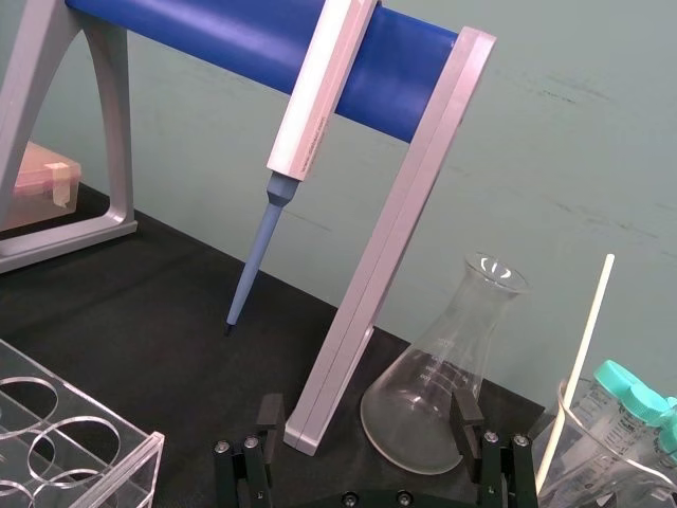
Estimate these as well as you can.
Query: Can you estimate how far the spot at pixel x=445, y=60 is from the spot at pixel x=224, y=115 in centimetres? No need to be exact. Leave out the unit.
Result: 56
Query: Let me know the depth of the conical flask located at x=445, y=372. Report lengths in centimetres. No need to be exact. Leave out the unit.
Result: 27
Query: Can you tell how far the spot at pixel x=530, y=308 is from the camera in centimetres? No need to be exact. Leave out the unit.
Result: 63
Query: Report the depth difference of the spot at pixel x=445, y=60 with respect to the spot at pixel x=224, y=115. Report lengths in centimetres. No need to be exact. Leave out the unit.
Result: -47
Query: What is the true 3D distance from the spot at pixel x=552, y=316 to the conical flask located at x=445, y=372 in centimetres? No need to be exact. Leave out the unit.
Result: 44
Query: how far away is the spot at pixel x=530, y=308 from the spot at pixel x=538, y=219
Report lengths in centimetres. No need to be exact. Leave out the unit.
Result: 14
